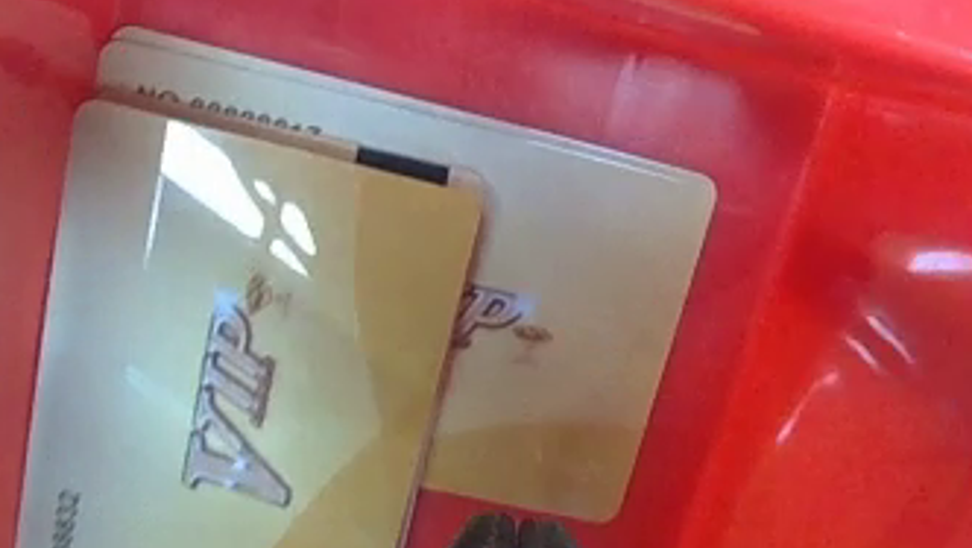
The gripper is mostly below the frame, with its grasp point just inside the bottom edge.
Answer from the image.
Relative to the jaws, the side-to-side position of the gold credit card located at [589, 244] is 11 mm right.
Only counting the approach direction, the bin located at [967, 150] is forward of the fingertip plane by 18 mm.
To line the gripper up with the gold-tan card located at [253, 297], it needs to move 38 mm left.
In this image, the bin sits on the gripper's right.
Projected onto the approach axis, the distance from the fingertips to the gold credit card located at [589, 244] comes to 47 mm.
